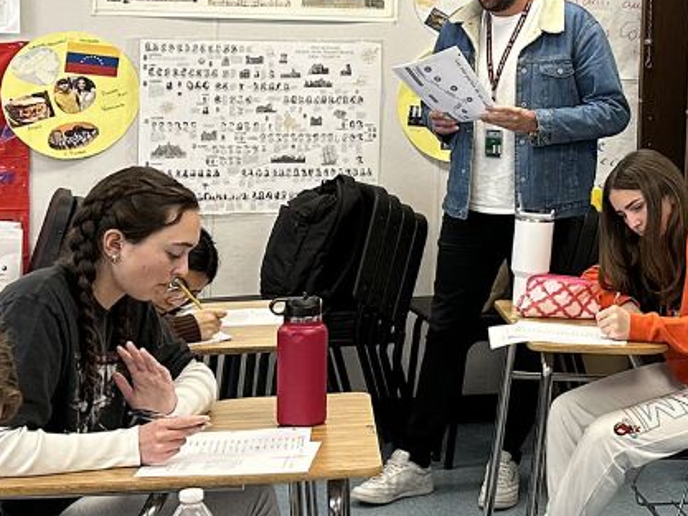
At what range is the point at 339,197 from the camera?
578 cm

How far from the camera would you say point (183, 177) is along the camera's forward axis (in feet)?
20.6

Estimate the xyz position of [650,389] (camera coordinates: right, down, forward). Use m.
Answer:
(0.73, 0.31, 4.46)

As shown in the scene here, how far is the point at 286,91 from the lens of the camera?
630 centimetres

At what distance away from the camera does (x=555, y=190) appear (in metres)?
5.49

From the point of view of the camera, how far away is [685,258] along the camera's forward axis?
445 centimetres

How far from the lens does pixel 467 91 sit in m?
5.19

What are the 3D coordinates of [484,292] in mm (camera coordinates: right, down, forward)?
(428, 105, 5748)

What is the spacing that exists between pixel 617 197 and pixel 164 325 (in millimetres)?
1366

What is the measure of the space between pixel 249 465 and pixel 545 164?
2711 millimetres

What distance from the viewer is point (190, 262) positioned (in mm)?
5115

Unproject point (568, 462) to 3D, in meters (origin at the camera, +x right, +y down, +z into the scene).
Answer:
(0.53, 0.49, 4.46)

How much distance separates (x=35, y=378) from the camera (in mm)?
3037

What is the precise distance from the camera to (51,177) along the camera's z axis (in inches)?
245
